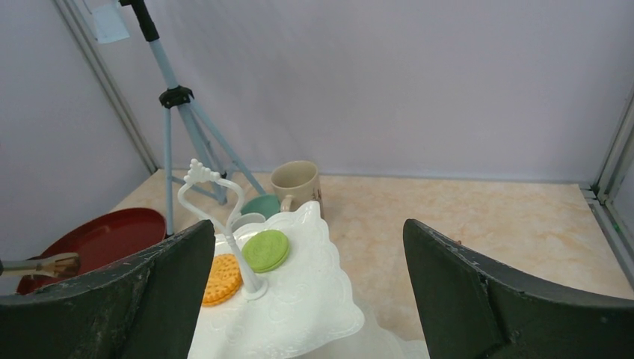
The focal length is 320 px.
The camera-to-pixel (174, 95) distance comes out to 60.2 cm.
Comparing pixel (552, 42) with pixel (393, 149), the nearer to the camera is pixel (552, 42).
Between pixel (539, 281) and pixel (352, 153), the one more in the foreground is pixel (539, 281).
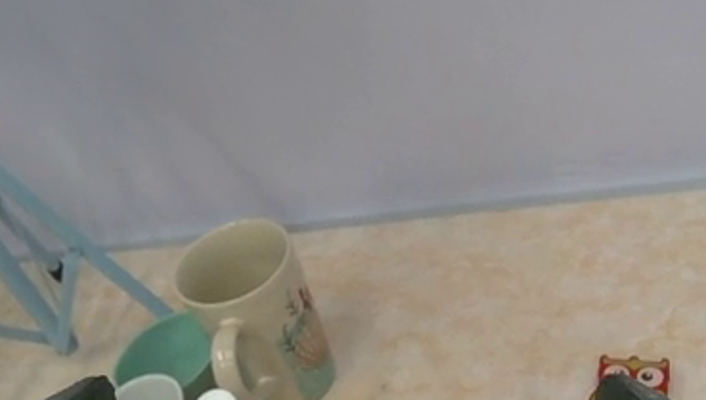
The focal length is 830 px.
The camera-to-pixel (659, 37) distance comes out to 68.6 cm.
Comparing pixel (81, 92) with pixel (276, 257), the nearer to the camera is pixel (276, 257).
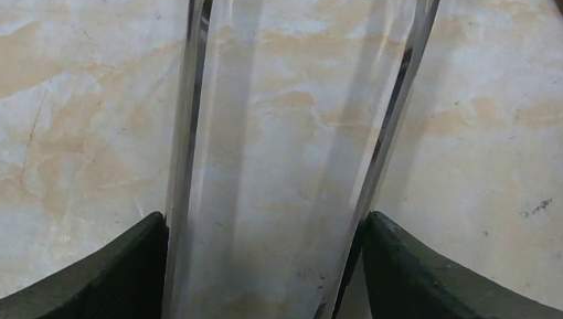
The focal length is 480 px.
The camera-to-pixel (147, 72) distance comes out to 16.7 cm.
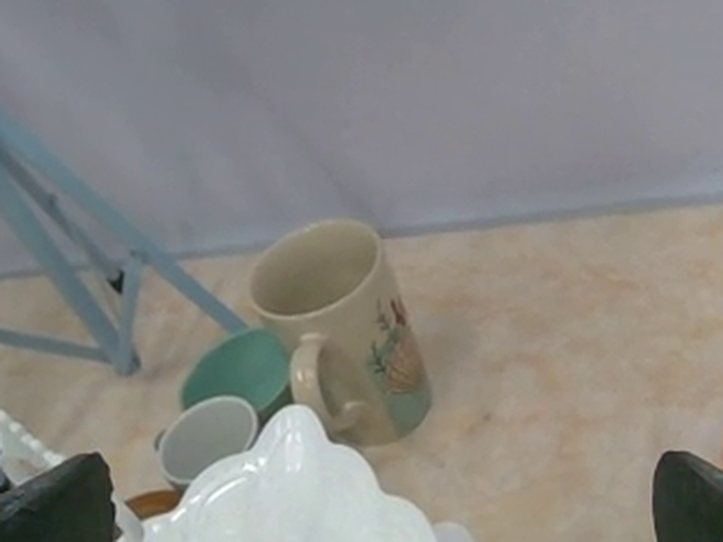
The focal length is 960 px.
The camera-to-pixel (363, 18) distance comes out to 74.5 cm.
